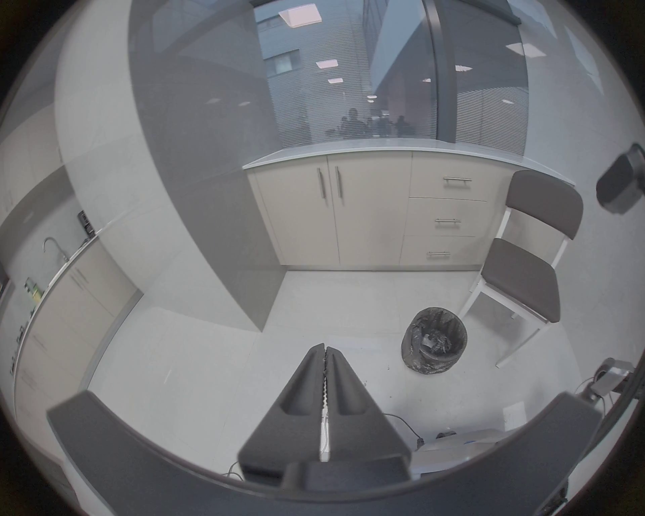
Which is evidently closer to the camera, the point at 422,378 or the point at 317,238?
the point at 422,378

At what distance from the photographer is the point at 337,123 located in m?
1.002

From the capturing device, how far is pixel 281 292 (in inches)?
46.06

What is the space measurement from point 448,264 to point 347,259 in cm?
67.6

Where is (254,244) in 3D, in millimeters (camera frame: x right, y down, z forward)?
(-360, -75, 893)

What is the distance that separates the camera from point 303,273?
128.4cm

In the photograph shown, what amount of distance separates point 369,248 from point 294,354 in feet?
2.356

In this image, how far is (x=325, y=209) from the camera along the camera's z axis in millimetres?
881

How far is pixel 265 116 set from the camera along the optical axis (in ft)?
2.906

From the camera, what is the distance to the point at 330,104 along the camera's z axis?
0.923 meters

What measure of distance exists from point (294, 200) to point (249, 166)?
0.282 meters

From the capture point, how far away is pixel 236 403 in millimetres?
638

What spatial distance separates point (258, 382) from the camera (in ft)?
2.375

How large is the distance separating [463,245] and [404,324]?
59.4cm

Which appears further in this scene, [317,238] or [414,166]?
[317,238]

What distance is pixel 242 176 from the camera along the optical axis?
0.753 meters

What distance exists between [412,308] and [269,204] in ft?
3.275

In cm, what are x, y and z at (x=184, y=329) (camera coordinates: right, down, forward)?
(-99.4, 51.1, 100.1)

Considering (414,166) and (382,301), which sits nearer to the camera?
(414,166)

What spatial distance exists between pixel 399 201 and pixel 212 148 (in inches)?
33.57

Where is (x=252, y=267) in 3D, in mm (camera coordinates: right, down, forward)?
(-364, 47, 869)
